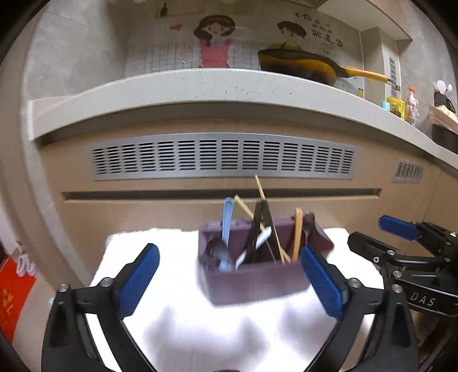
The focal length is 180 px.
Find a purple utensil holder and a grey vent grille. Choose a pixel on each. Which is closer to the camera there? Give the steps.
Purple utensil holder: pixel (263, 280), depth ~ 20.8 cm
Grey vent grille: pixel (189, 154), depth ~ 29.8 cm
Comparison: 20.8 < 29.8
Closer: purple utensil holder
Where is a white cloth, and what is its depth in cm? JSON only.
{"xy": [183, 333], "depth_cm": 18.6}
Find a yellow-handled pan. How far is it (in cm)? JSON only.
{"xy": [301, 63], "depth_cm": 38.6}
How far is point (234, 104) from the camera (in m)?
0.265
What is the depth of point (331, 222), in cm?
39.8
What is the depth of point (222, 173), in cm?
31.9
